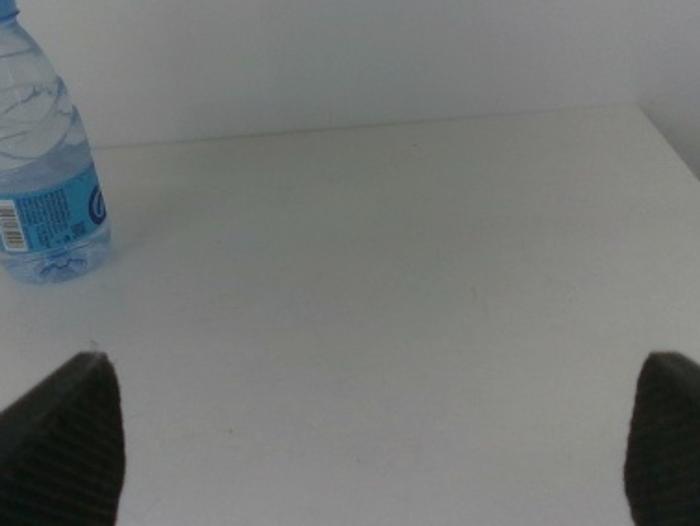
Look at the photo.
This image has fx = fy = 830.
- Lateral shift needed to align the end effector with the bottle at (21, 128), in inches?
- Left: 6.7 in.
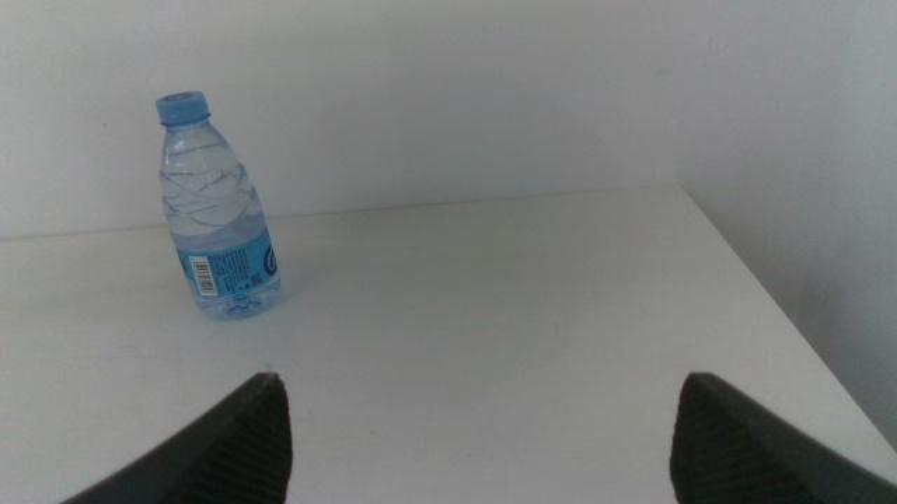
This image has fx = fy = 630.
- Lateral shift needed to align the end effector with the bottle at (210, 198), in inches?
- Left: 6.7 in.
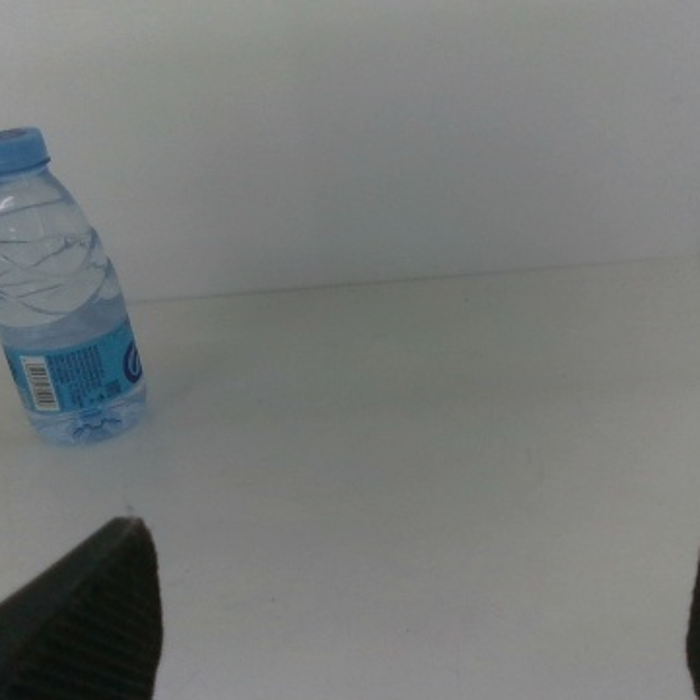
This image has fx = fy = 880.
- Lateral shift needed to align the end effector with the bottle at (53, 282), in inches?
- Left: 6.7 in.
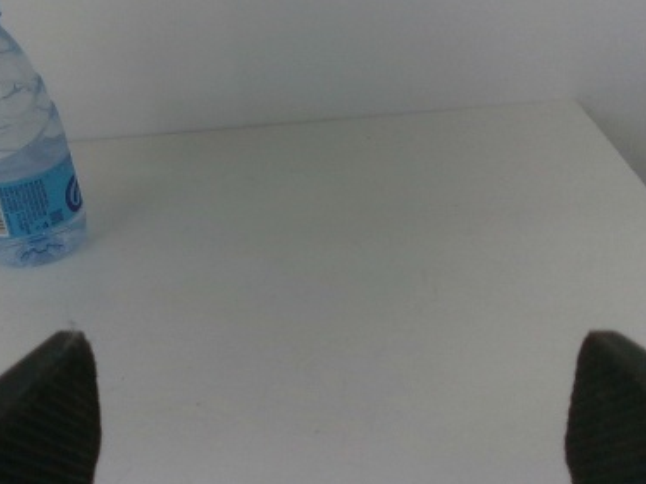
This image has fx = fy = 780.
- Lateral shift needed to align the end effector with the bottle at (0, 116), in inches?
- Left: 6.7 in.
